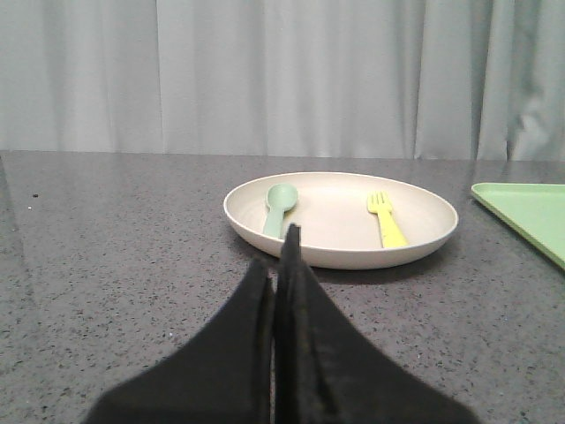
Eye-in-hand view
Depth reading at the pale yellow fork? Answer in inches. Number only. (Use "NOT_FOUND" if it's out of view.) 17.5
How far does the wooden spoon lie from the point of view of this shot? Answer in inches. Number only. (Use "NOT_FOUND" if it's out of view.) NOT_FOUND
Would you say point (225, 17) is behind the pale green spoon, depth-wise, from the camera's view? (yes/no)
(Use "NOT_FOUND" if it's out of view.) yes
